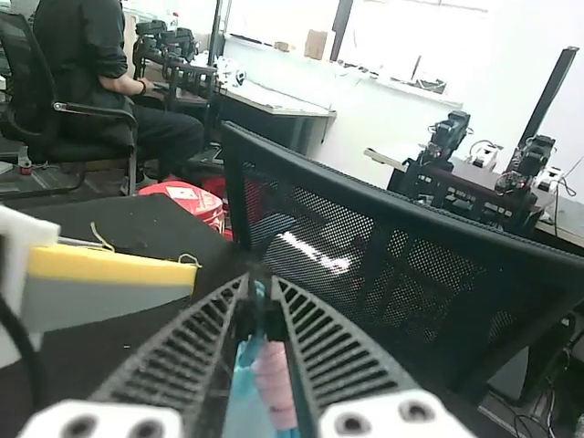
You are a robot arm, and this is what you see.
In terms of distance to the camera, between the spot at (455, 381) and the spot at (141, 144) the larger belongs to the spot at (141, 144).
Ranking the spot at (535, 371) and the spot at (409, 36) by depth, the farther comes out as the spot at (409, 36).
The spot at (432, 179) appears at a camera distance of 4.0 feet.
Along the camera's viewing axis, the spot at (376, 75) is 8.2 feet out.
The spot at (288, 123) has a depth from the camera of 8.1 feet.
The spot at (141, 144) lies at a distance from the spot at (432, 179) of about 3.9 feet.
